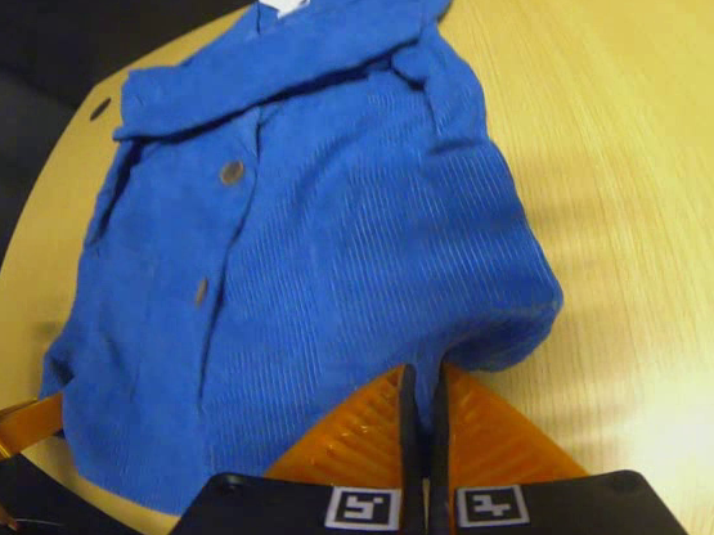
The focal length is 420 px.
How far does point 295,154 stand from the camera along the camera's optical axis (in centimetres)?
27.8

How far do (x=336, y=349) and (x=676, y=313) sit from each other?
0.171m

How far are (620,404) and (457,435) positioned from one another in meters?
0.102

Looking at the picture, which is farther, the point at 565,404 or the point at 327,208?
the point at 327,208

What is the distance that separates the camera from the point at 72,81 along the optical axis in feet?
2.211

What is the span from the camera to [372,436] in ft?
0.361

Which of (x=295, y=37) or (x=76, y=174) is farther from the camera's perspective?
(x=76, y=174)

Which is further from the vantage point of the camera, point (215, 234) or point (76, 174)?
point (76, 174)

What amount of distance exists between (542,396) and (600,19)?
0.340 metres

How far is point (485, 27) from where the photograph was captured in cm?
29.1

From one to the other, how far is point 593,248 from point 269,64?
321mm

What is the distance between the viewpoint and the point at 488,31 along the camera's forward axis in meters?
0.288

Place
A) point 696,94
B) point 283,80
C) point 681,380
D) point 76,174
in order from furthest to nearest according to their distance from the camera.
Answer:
point 76,174 → point 283,80 → point 696,94 → point 681,380

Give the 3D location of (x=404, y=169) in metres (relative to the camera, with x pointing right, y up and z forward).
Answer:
(0.028, 0.066, 0.238)

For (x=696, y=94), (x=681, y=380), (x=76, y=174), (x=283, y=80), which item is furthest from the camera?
(x=76, y=174)

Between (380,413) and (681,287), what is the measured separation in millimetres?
159

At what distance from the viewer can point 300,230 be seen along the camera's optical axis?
249 mm

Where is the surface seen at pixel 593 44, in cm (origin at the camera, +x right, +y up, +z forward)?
(18.2, 19.5, 23.7)

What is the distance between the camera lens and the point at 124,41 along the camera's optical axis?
1.940 ft

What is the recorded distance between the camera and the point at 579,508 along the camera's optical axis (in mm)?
60

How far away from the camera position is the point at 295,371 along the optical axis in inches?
8.25

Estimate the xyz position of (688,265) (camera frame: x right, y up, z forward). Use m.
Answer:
(0.165, -0.005, 0.158)

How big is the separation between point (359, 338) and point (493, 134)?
0.166 metres
